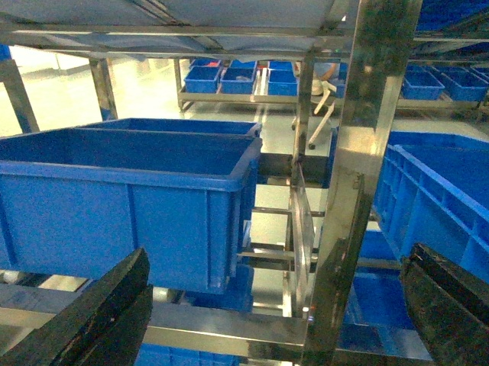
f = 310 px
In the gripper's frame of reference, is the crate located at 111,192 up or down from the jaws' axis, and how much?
5.1 in down.
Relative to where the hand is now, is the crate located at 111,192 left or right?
Left.
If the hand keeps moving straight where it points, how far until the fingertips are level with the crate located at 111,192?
10.2 in.
